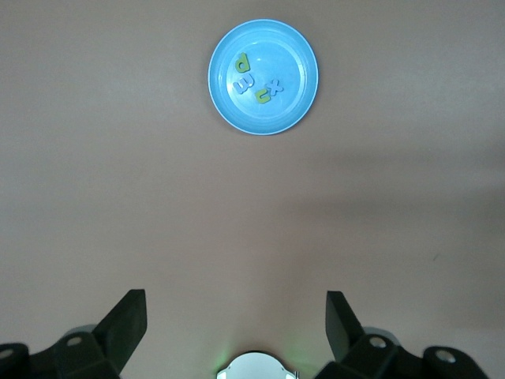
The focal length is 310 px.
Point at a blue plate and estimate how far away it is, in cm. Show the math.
Position in the image: (263, 76)
Edges: (263, 20), (263, 134)
Apparent span = 134 − 20 = 114 px
True span ≈ 19.8 cm
Depth = focal length × true span ÷ apparent span = 310 × 19.8 ÷ 114 = 53.8 cm
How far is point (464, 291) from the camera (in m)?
0.66
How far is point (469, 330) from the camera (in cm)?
68.6
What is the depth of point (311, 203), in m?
0.63
